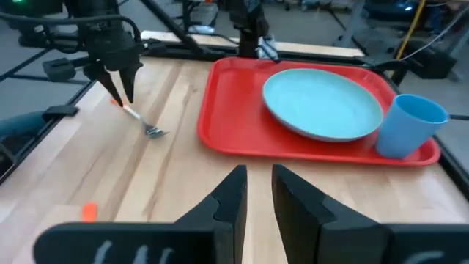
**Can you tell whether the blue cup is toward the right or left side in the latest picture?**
Right

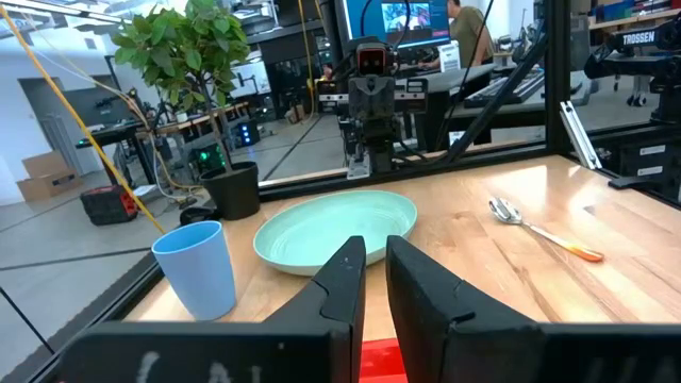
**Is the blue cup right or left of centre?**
Left

